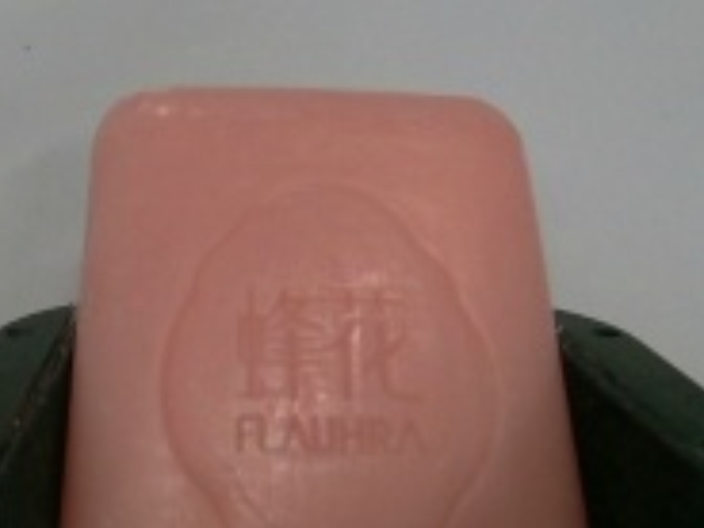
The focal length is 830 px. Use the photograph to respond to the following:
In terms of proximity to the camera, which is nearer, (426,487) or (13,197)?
(426,487)

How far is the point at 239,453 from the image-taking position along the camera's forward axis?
72 mm

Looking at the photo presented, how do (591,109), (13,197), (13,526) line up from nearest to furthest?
(13,526) → (13,197) → (591,109)

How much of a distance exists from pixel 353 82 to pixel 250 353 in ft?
0.24

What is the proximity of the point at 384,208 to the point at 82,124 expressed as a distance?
2.48 inches

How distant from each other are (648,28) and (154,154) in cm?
10.2

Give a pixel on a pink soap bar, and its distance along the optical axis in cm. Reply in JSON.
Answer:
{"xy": [330, 438], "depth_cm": 7.4}

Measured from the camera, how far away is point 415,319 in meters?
0.08

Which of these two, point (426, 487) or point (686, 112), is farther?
point (686, 112)

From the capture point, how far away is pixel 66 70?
0.13 m

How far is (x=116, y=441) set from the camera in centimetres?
7.2

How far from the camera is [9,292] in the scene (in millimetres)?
111

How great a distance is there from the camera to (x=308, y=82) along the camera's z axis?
0.449 feet

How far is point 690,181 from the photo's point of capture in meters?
0.14

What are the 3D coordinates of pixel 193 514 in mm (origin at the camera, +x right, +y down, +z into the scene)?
(-14, 22, 69)

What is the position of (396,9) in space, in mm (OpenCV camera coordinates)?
(7, -43, 147)

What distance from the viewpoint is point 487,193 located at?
3.52 inches
